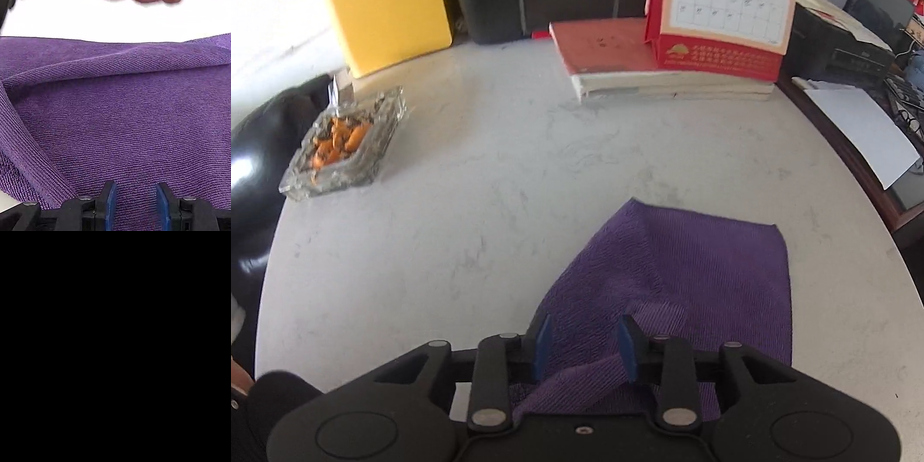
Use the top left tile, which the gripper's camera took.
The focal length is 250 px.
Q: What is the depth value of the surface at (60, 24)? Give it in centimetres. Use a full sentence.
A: The surface at (60, 24) lies at roughly 28.9 centimetres from the camera.
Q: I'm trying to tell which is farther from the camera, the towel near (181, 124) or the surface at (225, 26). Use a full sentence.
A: In terms of distance to the camera, between the towel near (181, 124) and the surface at (225, 26) the larger belongs to the surface at (225, 26).
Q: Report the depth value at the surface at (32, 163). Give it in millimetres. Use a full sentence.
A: From where the picture was taken, the surface at (32, 163) is about 142 millimetres away.
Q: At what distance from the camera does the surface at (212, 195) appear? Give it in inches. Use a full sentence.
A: The distance between the lens and the surface at (212, 195) is 5.8 inches.
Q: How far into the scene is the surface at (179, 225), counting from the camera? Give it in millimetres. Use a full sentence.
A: The camera sees the surface at (179, 225) at a depth of 89 millimetres.
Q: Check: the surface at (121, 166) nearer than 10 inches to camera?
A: yes
